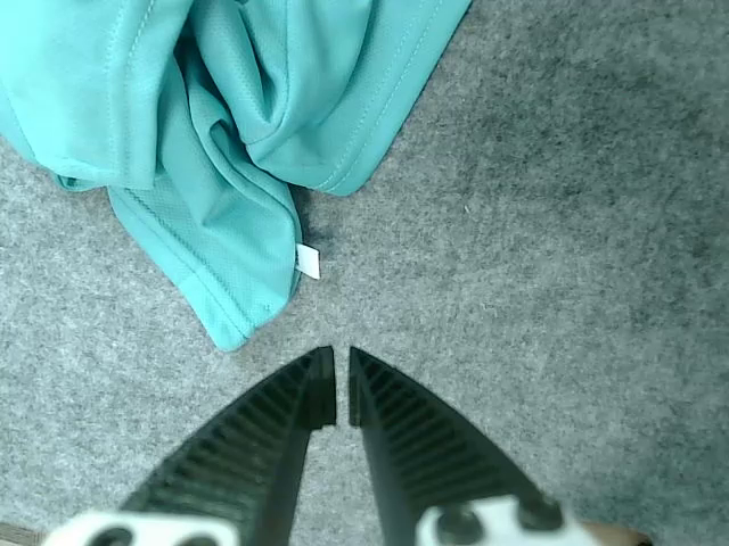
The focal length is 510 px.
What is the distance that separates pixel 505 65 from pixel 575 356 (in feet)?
0.431

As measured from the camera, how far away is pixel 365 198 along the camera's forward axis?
0.752 feet

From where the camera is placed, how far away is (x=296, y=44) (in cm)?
18.4

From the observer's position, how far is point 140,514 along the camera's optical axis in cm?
8.0

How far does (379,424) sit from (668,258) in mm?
177

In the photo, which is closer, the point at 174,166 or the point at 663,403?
the point at 174,166

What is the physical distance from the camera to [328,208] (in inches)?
9.13

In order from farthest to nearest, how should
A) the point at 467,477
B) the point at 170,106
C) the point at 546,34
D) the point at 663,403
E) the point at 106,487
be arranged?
the point at 106,487, the point at 663,403, the point at 546,34, the point at 170,106, the point at 467,477

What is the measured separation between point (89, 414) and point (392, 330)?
0.166 metres

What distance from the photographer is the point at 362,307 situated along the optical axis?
24.1cm

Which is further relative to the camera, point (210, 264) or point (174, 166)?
point (210, 264)

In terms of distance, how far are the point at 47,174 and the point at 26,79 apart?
7.1 cm

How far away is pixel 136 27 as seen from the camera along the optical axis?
0.511 feet

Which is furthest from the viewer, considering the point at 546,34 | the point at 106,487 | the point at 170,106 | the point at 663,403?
the point at 106,487

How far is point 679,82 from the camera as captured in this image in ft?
0.676

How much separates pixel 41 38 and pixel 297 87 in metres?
0.083

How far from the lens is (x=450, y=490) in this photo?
8.5 cm

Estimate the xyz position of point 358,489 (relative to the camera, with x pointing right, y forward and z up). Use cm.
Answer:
(-0.2, 26.2, -11.0)

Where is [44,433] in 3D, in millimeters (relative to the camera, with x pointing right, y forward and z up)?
(-169, 274, -85)

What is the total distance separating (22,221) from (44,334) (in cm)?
5.8

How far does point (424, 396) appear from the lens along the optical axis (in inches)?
4.47

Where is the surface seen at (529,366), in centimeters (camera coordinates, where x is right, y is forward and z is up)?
(7.7, 23.9, -4.3)

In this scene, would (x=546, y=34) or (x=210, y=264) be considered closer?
(x=546, y=34)
